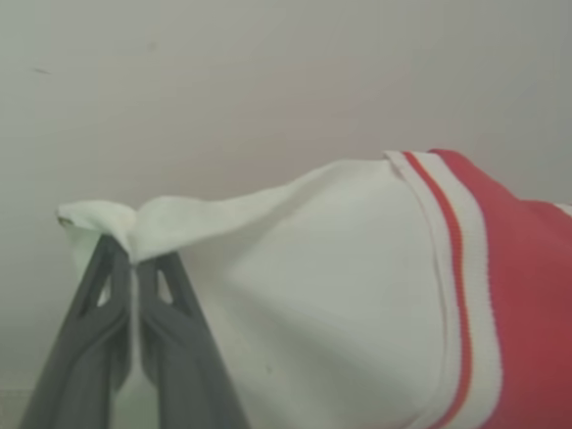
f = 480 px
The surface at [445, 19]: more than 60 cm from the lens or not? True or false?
false

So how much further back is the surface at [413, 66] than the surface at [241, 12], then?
5.4 cm

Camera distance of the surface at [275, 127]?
36.9 cm

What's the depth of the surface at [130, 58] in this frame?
31.4 cm

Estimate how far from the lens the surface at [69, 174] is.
34.2 cm

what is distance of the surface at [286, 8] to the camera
32.8 cm

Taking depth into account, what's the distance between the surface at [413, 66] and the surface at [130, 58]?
20.2 cm

